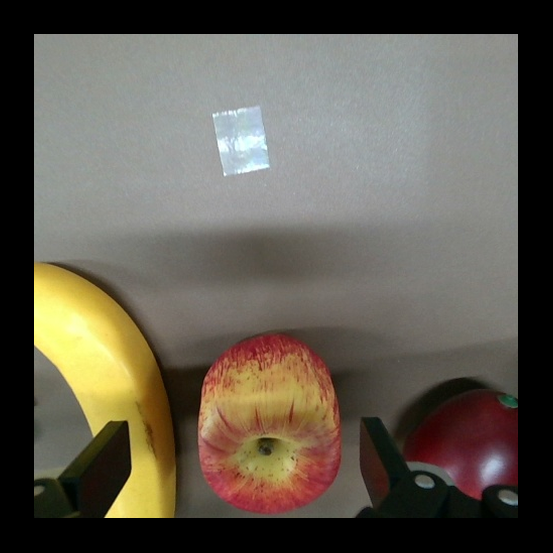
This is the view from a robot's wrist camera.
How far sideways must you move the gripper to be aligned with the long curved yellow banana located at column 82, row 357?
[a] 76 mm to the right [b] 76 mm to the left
b
